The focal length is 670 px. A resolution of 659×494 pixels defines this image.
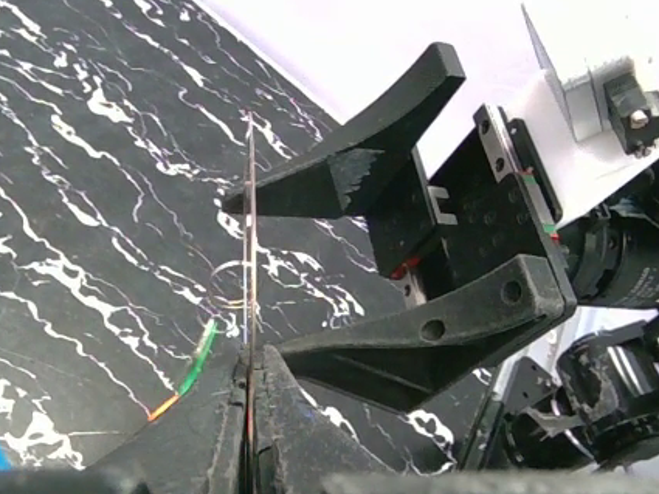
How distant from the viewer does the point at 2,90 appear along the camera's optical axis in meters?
0.517

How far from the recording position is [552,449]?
531mm

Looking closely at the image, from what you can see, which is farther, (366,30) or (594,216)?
(366,30)

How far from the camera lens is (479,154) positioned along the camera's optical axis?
0.289m

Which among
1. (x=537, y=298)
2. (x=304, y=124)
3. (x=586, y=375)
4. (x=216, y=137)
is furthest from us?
(x=304, y=124)

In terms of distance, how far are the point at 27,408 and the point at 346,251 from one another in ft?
1.067

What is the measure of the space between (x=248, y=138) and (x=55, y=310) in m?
0.268

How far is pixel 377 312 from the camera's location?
0.589 metres

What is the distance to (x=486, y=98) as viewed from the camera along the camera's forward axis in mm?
741

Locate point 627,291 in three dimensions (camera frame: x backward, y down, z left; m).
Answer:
(-0.313, 0.021, -0.132)

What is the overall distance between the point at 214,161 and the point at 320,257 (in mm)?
128

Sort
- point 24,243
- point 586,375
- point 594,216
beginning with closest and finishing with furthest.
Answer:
1. point 594,216
2. point 24,243
3. point 586,375

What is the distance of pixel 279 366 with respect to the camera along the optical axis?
12.4 centimetres

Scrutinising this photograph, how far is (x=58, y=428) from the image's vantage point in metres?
0.375

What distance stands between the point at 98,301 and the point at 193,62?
32.4 cm

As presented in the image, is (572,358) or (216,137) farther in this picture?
(216,137)

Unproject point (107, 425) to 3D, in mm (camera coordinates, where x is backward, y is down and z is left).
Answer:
(-393, 109, 135)

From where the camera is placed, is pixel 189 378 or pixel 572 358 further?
pixel 572 358

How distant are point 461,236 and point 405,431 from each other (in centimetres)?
28.5

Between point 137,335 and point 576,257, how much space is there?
0.285 metres

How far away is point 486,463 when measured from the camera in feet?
1.766

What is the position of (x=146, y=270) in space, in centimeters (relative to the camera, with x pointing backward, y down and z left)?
(-48.2, 1.7, 13.5)

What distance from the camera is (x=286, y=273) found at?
559 mm
